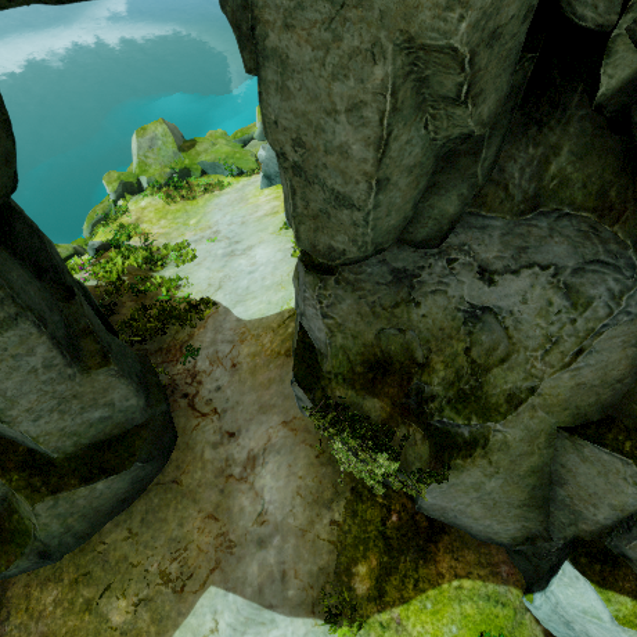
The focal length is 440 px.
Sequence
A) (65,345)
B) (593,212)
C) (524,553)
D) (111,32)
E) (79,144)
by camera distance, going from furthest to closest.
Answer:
(111,32)
(79,144)
(65,345)
(524,553)
(593,212)

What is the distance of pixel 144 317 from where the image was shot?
537 inches

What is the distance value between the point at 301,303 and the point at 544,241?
355 cm

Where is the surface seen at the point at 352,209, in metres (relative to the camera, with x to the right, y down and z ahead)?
(0.33, -1.08, 4.38)

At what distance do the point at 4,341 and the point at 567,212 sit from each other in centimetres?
852

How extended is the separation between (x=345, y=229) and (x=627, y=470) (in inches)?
188

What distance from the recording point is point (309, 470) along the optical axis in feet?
29.1

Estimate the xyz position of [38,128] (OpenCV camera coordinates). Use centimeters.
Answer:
(-3708, -2518, 5699)

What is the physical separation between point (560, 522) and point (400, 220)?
545 cm

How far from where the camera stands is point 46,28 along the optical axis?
241 ft

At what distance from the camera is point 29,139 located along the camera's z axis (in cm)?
5460

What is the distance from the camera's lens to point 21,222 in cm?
802

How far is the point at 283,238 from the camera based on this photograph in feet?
48.4

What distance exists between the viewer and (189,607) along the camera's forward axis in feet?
30.4

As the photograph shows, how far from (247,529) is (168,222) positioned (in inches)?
603

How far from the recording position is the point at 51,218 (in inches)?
1593

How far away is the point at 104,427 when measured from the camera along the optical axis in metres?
9.75

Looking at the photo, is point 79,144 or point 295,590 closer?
point 295,590

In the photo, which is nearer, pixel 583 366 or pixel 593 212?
pixel 593 212

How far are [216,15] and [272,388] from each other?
257 ft

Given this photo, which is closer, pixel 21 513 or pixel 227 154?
pixel 21 513

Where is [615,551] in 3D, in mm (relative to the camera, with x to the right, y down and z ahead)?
(4259, 3348, 6559)

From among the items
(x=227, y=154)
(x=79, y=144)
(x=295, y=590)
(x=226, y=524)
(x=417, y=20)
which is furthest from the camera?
(x=79, y=144)
